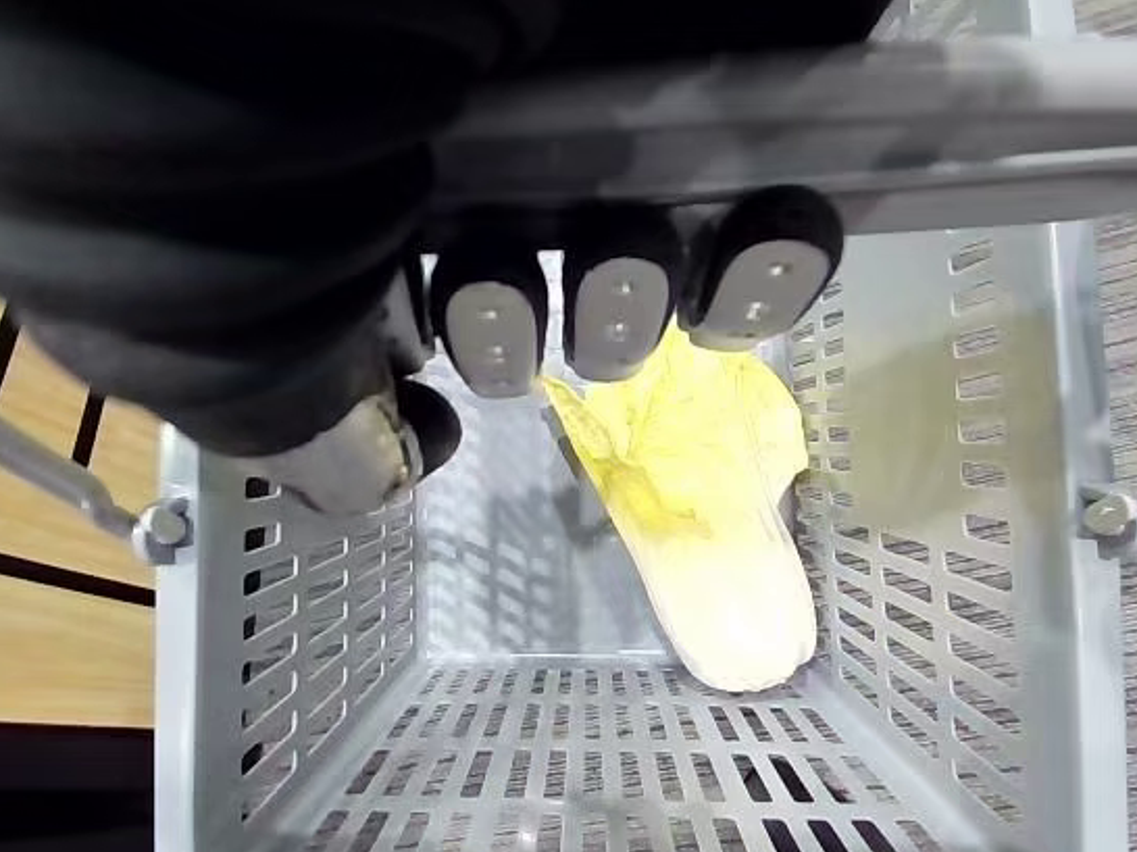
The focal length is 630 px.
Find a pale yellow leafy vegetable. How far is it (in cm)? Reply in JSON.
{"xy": [692, 448], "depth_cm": 30.4}
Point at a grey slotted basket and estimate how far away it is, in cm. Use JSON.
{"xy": [434, 682], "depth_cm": 31.8}
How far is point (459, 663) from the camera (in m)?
0.344
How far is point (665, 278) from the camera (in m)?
0.083
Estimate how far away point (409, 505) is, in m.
0.332
